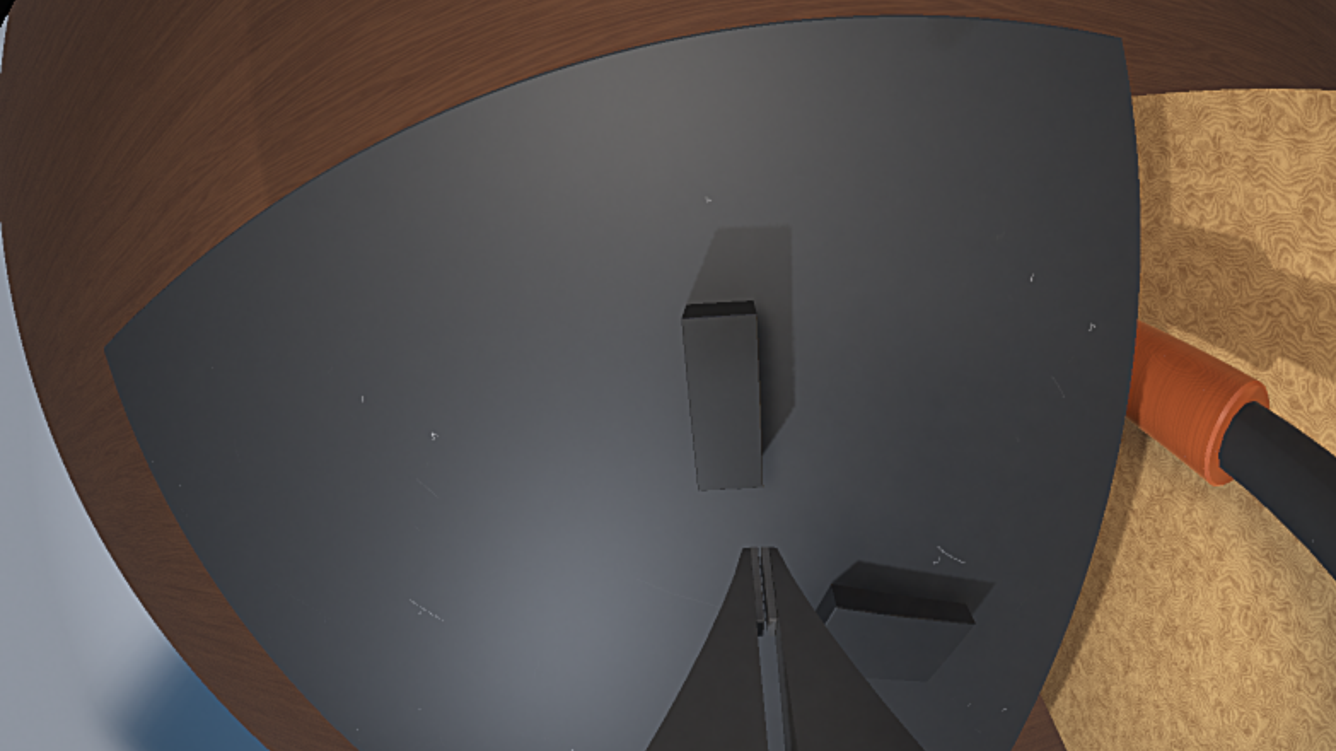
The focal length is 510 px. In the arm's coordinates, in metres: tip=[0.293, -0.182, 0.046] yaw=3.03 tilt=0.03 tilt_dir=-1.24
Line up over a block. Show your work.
Block: pixel (724, 393)
Going straight down, the gripper lands at: (747, 419)
Error right in the image ~ -0.010 m
Error up in the image ~ 0.013 m
Image right, in the arm's axes = (cos(yaw), sin(yaw)) = (cos(3.03), sin(3.03)) = (-0.994, 0.111)
Image up, in the arm's axes = (-sin(yaw), cos(yaw)) = (-0.111, -0.994)
Move = error right * image right + error up * image up = -0.010 * (-0.994, 0.111) + 0.013 * (-0.111, -0.994) = (0.008, -0.014) m
New position = tip + move = (0.293, -0.182) + (0.008, -0.014) = (0.301, -0.196) m
Length of the move = sqrt(0.008**2 + (-0.014)**2) = 0.016 m
Lined up already (within 0.02 m)? 0.016 < 0.02, so yes
